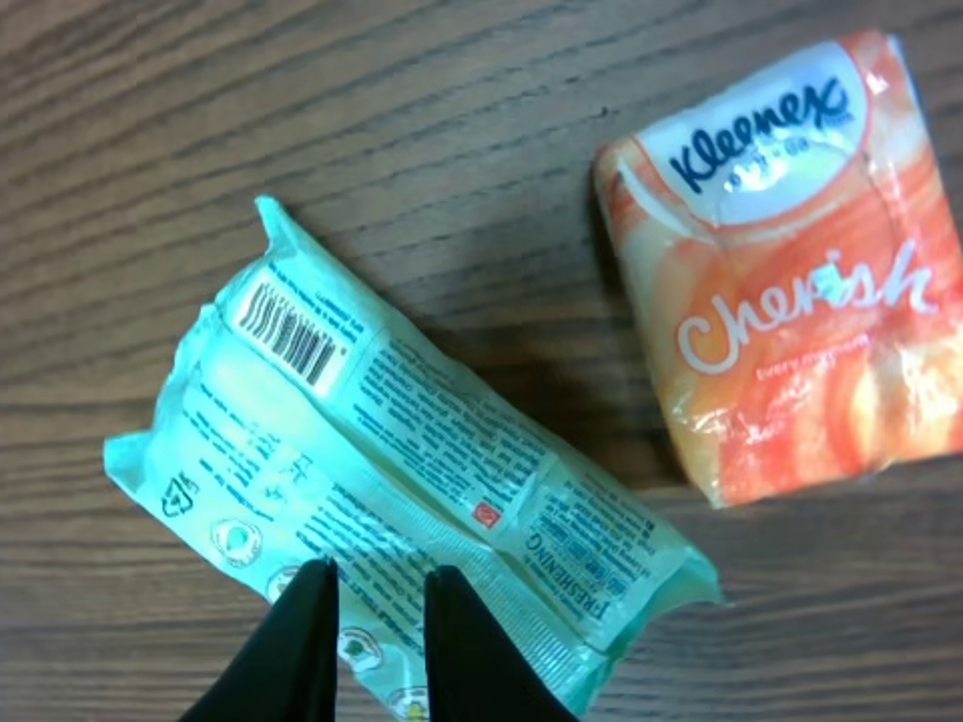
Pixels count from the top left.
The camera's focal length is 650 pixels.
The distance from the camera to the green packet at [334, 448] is 14.2 cm.
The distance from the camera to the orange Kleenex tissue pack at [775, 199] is 11.4 cm.
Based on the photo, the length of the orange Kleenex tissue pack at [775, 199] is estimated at 7.4 cm.
